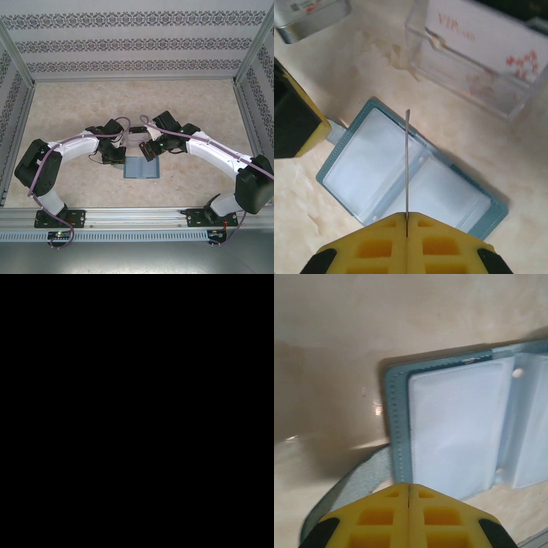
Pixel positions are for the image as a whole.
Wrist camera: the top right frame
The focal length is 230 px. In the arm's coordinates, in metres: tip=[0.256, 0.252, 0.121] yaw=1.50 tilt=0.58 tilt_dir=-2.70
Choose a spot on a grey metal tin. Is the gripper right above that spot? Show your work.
Grey metal tin: pixel (304, 14)
Spot straight below the gripper: (445, 185)
Gap right in the image ≈ -0.056 m
Gap up in the image ≈ 0.100 m
Image right, in the arm's axes = (cos(yaw), sin(yaw)) = (cos(1.50), sin(1.50)) = (0.071, 0.997)
Image up, in the arm's axes = (-sin(yaw), cos(yaw)) = (-0.997, 0.071)
Move = gap right × image right + gap up × image up = -0.056 × (0.071, 0.997) + 0.100 × (-0.997, 0.071) = (-0.104, -0.049) m
New position = tip + move = (0.256, 0.252) + (-0.104, -0.049) = (0.152, 0.203) m
Length of the move = √((-0.104)² + (-0.049)²) = 0.115 m
Lined up (within 0.02 m)? 0.115 ≥ 0.02, so no
